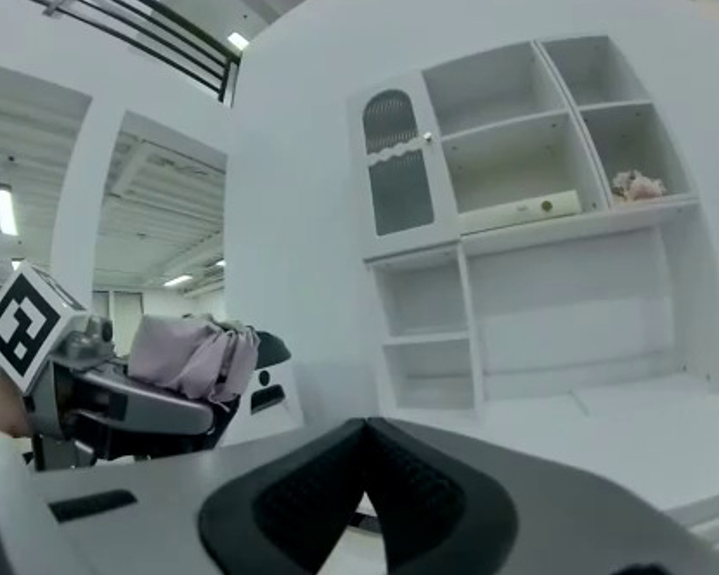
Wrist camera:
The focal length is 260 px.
Of the surface at [163, 118] and the umbrella at [194, 357], the one nearer the lens is the umbrella at [194, 357].
Of the surface at [158, 226] and the surface at [418, 73], the one nearer the lens is the surface at [418, 73].
Of the surface at [520, 245] and the surface at [480, 260], the one nearer the lens is the surface at [520, 245].
Of the surface at [461, 376] and the surface at [555, 307], the one nearer the lens is the surface at [555, 307].
Between the surface at [480, 260] and the surface at [461, 376], the distance is 41.1 centimetres.
